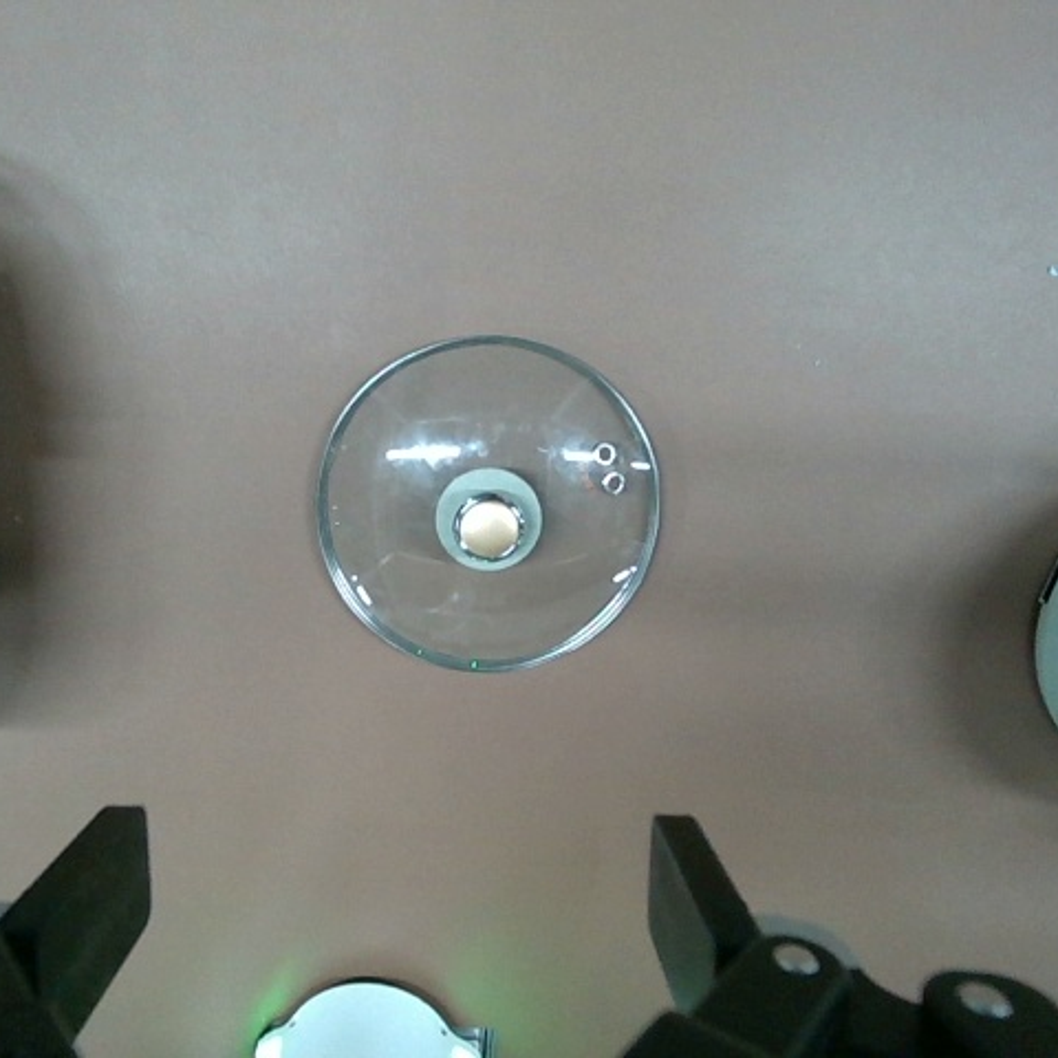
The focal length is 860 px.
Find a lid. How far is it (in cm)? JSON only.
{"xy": [488, 497], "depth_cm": 55.5}
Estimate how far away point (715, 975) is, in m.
0.114
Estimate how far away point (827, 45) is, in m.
0.529
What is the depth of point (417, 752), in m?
0.655
